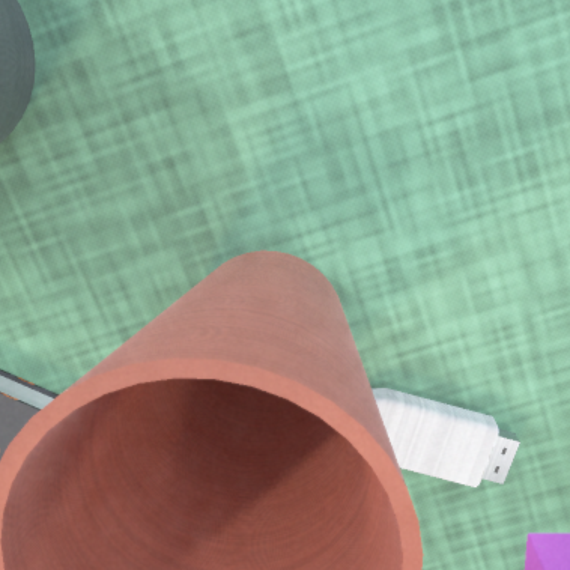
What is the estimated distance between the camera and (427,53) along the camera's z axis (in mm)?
190

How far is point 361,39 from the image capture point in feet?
0.62

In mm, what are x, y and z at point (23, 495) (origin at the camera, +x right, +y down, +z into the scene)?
(-42, 34, 111)

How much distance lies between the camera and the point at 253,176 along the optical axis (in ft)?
0.66

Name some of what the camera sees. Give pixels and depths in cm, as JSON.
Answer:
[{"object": "plug", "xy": [445, 439], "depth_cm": 20.9}, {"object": "cup", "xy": [211, 510], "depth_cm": 16.2}]

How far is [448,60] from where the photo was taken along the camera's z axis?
0.19m

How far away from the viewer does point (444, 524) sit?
0.752 ft

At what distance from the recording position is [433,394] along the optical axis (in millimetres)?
217

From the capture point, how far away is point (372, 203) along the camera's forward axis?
202 mm

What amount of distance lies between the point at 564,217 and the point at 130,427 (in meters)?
0.14

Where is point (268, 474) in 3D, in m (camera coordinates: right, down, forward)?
(-0.004, 0.048, 0.176)

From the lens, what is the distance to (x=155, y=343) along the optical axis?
0.353ft
